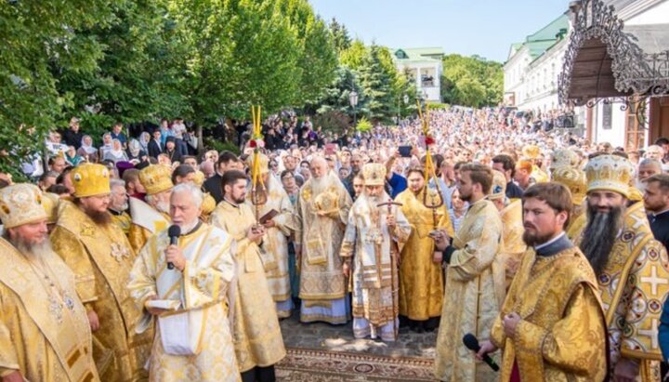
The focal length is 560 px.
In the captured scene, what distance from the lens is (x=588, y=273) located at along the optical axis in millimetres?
2811

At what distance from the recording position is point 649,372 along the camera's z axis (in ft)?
10.6

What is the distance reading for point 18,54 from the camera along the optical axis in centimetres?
542

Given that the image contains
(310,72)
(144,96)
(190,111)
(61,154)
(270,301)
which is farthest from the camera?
(310,72)

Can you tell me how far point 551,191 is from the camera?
9.68 ft

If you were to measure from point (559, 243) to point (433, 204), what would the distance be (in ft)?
8.88

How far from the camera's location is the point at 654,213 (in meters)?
4.08

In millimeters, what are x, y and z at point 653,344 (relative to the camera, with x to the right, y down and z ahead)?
(1794, 862, 3125)

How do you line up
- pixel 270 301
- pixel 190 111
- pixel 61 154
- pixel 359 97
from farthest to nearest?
pixel 359 97
pixel 190 111
pixel 61 154
pixel 270 301

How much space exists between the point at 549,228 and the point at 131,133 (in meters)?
16.9

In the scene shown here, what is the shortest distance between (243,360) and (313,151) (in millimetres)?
10718

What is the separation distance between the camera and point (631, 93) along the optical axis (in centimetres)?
1058

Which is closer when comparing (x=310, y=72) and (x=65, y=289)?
(x=65, y=289)

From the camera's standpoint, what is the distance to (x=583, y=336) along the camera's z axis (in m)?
2.75

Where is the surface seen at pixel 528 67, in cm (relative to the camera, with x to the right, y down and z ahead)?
(2171, -1385, 6231)

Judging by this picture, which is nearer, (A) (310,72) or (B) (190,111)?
(B) (190,111)

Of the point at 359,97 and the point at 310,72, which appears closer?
the point at 310,72

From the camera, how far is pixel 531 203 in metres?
2.97

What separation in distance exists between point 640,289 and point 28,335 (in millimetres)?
3652

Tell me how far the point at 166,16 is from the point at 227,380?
15607 millimetres

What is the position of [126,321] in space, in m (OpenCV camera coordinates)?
(-1.69, 1.06, 4.54)

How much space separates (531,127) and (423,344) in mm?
35549

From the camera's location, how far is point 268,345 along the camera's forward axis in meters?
5.16
